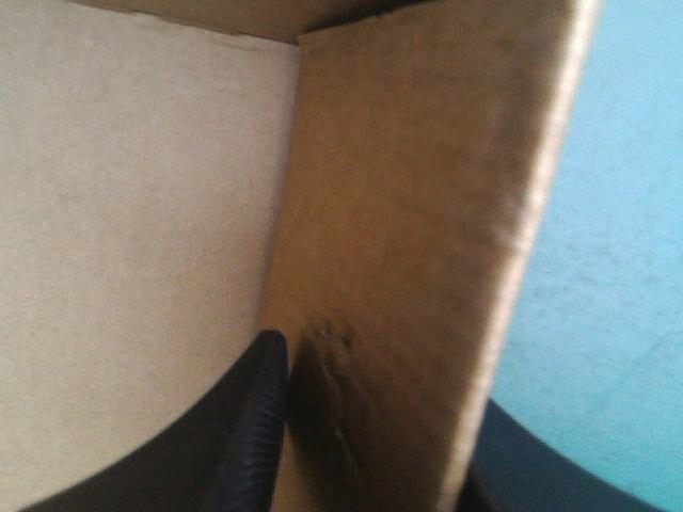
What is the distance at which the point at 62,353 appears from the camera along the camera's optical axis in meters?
0.170

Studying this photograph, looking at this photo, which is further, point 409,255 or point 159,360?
point 159,360

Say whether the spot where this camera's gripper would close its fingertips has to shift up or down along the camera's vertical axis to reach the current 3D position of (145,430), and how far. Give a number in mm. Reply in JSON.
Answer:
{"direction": "down", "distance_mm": 34}

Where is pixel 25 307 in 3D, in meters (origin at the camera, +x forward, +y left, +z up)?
(0.167, 0.099, -0.024)

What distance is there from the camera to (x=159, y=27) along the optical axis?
0.504 ft

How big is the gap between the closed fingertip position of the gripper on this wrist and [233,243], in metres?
0.062

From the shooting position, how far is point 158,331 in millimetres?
170

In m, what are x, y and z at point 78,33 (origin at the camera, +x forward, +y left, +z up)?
(0.153, 0.075, 0.057)

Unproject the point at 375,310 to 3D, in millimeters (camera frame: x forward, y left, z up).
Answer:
(86, -6, -13)

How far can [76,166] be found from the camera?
0.160 meters

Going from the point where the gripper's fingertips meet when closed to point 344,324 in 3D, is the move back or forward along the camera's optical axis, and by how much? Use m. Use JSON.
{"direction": "back", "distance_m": 0.026}

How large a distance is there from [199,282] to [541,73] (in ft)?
0.434

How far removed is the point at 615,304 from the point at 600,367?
0.022m

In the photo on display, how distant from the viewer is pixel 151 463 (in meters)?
0.069

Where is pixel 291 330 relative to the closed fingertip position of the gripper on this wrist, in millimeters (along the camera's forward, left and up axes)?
(5, 13, 8)

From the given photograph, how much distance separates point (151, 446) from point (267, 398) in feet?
0.078

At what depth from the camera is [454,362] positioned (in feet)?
0.217

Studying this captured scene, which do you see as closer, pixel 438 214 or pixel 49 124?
pixel 438 214

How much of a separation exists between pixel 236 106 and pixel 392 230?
9.3 centimetres

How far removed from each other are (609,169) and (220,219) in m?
0.120

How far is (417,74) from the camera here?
7.8 centimetres

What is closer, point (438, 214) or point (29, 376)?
point (438, 214)

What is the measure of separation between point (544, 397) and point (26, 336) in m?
0.168

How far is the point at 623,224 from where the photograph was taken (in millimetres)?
165

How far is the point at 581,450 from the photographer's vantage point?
0.178 m
